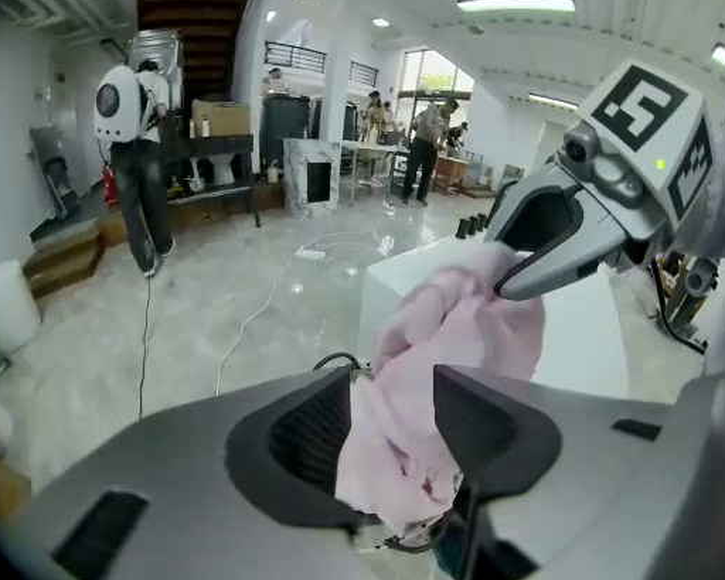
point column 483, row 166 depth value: 4.9 m
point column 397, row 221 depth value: 2.4 m
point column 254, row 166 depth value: 2.1 m
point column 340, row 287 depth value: 1.4 m
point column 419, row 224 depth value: 2.4 m
